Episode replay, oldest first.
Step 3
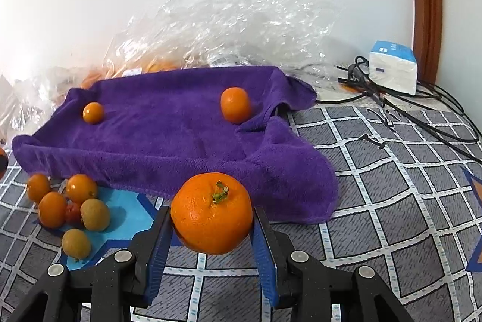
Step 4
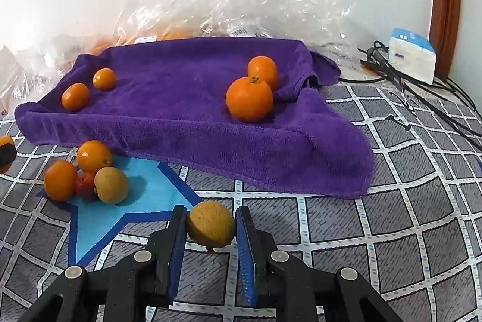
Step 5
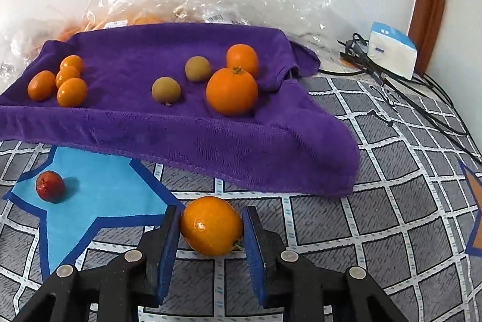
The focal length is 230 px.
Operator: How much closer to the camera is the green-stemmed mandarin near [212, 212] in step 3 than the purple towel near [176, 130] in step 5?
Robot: 43 mm
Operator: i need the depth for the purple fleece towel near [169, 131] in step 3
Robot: About 266 mm
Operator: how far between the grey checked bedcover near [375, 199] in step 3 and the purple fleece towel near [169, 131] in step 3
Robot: About 223 mm
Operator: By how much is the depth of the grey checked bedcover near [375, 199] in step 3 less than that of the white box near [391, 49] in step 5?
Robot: 107 mm
